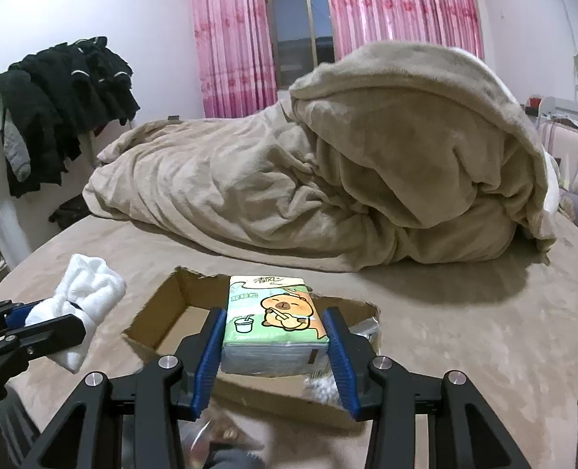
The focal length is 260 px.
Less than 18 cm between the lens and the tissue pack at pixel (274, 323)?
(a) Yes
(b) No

(a)

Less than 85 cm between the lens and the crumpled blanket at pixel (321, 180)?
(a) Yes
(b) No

(a)

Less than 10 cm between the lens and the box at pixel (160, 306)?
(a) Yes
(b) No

(b)

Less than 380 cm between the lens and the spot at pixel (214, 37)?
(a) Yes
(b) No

(a)

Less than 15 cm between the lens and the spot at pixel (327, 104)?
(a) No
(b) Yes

(a)

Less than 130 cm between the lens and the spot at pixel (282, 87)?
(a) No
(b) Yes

(a)

